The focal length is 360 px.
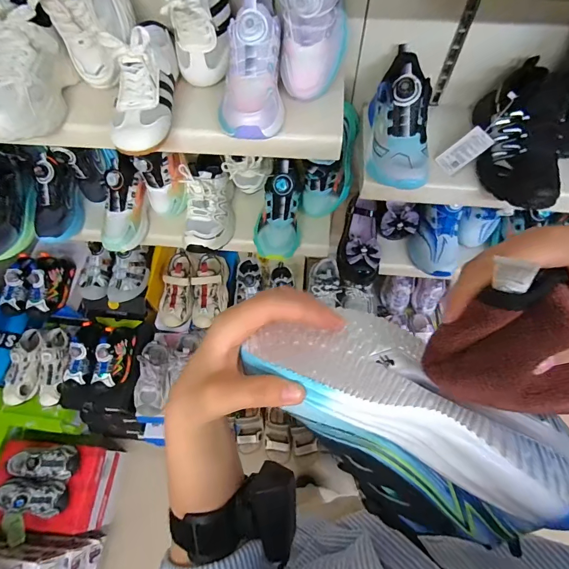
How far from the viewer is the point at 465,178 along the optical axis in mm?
591

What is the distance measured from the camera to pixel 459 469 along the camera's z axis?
208mm

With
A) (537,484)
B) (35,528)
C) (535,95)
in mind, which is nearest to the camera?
(537,484)

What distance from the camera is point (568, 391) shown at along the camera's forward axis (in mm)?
201

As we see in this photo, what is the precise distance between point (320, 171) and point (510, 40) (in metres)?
0.358

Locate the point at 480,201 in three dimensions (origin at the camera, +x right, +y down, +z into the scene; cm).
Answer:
(31.5, -13.3, 57.4)

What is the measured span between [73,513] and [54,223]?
803mm

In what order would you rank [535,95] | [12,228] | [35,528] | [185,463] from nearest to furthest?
[185,463] < [535,95] < [12,228] < [35,528]

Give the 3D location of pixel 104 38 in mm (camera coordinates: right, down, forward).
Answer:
(-235, -321, 468)

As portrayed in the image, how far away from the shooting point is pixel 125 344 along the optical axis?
0.986 metres

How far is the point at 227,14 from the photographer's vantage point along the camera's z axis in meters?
0.506

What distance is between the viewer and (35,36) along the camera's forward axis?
489 millimetres

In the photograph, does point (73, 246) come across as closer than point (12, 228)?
No

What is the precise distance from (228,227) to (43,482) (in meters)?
0.862

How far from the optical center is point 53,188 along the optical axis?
2.452 ft

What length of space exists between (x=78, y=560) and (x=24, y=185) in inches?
39.32

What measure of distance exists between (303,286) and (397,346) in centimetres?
88.9

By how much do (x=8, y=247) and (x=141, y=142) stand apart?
0.470 m

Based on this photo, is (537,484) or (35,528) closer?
(537,484)

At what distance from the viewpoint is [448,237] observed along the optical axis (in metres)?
0.760

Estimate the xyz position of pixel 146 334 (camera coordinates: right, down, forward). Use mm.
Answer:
(-404, 146, 1048)

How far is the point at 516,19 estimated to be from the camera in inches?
21.77

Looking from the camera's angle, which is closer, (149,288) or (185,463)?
(185,463)
